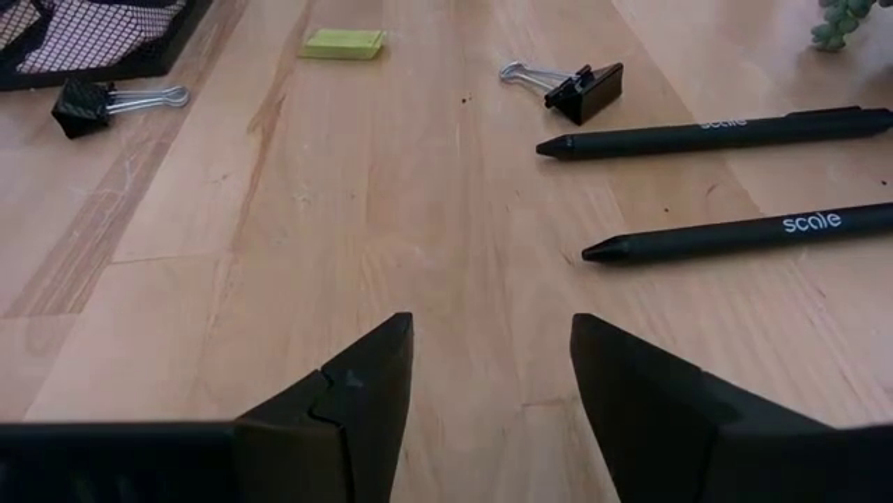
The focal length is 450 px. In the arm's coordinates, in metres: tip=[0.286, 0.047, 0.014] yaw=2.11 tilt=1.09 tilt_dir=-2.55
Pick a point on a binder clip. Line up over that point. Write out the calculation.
Binder clip: at (588, 91)
Going straight down, the gripper lands at: (494, 371)
Offset right in the picture: about 0.048 m
Offset up in the picture: about 0.118 m
Picture right, in the arm's axes = (cos(yaw), sin(yaw)) = (cos(2.11), sin(2.11)) = (-0.513, 0.858)
Picture up, in the arm's axes = (-sin(yaw), cos(yaw)) = (-0.858, -0.513)
Move = offset right * picture right + offset up * picture up = 0.048 * (-0.513, 0.858) + 0.118 * (-0.858, -0.513) = (-0.126, -0.019) m
Target = tip + move = (0.286, 0.047) + (-0.126, -0.019) = (0.160, 0.028) m
Distance to move = sqrt((-0.126)^2 + (-0.019)^2) = 0.127 m
Lined up before moving (within 0.02 m)? 0.127 >= 0.02, so no
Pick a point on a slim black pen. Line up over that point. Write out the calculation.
Slim black pen: at (854, 120)
Going straight down, the gripper lands at: (494, 371)
Offset right in the picture: about 0.148 m
Offset up in the picture: about 0.098 m
Picture right, in the arm's axes = (cos(yaw), sin(yaw)) = (cos(2.11), sin(2.11)) = (-0.513, 0.858)
Picture up, in the arm's axes = (-sin(yaw), cos(yaw)) = (-0.858, -0.513)
Move = offset right * picture right + offset up * picture up = 0.148 * (-0.513, 0.858) + 0.098 * (-0.858, -0.513) = (-0.160, 0.077) m
Target = tip + move = (0.286, 0.047) + (-0.160, 0.077) = (0.126, 0.124) m
Distance to move = sqrt((-0.160)^2 + 0.077^2) = 0.178 m
Lined up before moving (within 0.02 m)? 0.178 >= 0.02, so no
